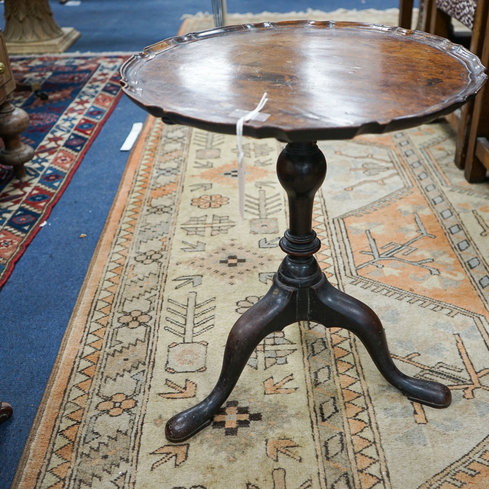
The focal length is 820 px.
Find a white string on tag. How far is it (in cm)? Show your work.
Location: (239, 147)
Opposite edges: (239, 216), (263, 93)
Size in pixels = √((263 − 239)² + (216 − 93)²) = 125 px
Actual size ≈ 19.2 cm
Depth = focal length × actual size / size in pixels = 820 × 19.2 / 125 = 126.0 cm
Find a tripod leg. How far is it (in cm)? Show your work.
Location: (237, 357)
Opposite edges: (174, 442), (289, 288)
Size in pixels = √((289 − 174)² + (442 − 288)²) = 192 px
Actual size ≈ 35.2 cm
Depth = focal length × actual size / size in pixels = 820 × 35.2 / 192 = 150.3 cm
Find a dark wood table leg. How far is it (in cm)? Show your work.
Location: (300, 303)
Opposite edges: (190, 437), (322, 153)
Size in pixels = √((322 − 190)² + (437 − 153)²) = 313 px
Actual size ≈ 57.7 cm
Depth = focal length × actual size / size in pixels = 820 × 57.7 / 313 = 151.2 cm
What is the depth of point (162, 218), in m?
2.16
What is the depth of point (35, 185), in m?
2.37
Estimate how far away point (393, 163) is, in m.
2.46
